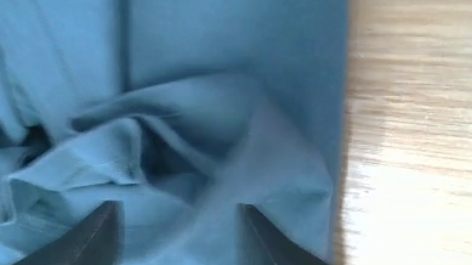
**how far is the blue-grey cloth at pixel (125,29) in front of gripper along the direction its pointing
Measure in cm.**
8.5 cm

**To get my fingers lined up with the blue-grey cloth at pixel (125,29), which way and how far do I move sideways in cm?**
Left by 2.2 cm

